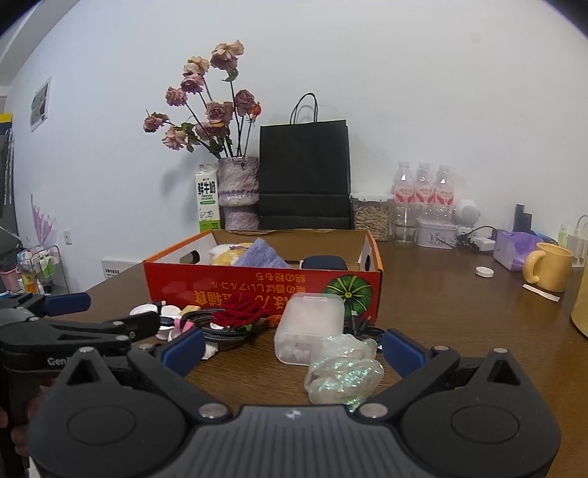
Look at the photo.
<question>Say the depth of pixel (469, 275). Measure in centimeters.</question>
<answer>~45.1 centimeters</answer>
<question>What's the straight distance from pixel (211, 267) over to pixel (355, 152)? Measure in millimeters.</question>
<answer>~607 millimeters</answer>
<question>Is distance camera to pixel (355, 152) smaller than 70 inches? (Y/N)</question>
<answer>Y</answer>
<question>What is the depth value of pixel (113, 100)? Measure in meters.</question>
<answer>~0.885 meters</answer>
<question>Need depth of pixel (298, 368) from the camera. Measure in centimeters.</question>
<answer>~25.1 centimeters</answer>
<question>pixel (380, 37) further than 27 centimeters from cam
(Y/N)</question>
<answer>Y</answer>
